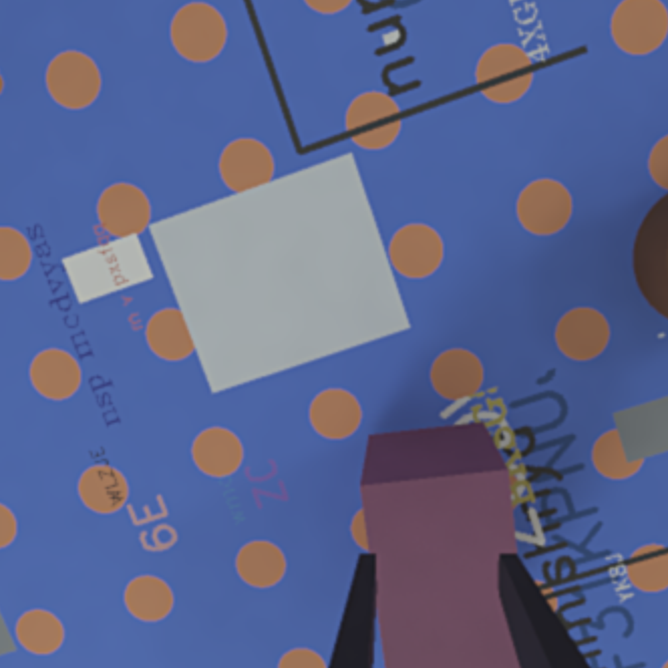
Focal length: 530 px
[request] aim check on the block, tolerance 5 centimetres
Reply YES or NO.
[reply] YES
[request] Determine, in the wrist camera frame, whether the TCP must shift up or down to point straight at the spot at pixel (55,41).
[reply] Up
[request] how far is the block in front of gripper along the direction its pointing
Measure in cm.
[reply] 5.0 centimetres
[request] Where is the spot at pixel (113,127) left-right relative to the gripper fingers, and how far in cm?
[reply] Left: 12.4 centimetres
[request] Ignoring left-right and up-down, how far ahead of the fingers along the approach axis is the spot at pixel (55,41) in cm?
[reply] 9.9 centimetres
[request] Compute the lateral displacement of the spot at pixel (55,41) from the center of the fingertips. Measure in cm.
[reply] Left: 14.5 centimetres
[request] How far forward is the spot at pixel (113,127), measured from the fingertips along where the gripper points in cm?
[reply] 9.9 centimetres
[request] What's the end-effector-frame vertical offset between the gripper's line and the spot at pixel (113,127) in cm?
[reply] Up: 13.0 centimetres
